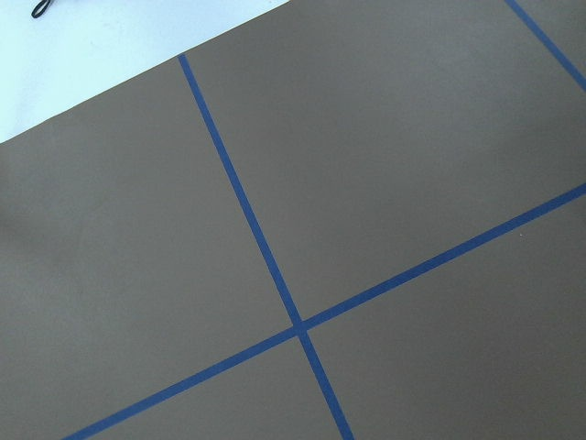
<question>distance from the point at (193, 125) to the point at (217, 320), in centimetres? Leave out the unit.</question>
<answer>24.0</answer>
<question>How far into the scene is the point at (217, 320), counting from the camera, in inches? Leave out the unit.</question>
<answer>17.4</answer>
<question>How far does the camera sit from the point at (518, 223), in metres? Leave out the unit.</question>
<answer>0.429</answer>
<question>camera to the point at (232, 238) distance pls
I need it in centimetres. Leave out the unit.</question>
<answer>46.9</answer>
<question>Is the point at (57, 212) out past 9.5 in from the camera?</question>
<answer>yes</answer>
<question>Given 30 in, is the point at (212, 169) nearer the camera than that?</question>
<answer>yes</answer>
